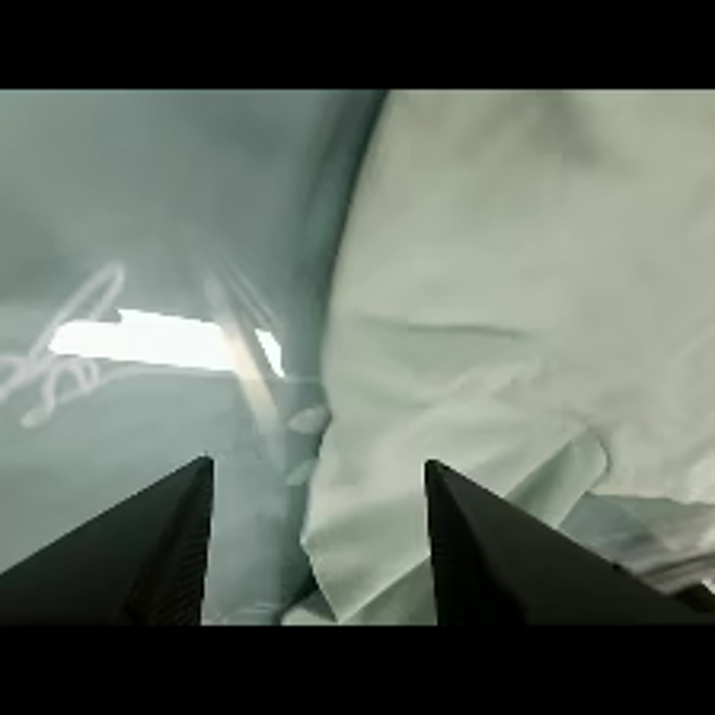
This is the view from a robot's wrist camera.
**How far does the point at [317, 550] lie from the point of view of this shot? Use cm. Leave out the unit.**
29.6

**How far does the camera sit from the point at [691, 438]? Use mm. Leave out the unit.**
453

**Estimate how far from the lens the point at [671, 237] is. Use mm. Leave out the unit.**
284

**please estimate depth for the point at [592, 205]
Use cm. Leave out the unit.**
24.4

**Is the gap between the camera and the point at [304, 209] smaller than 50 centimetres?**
Yes.

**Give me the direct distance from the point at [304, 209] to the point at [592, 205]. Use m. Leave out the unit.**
0.109

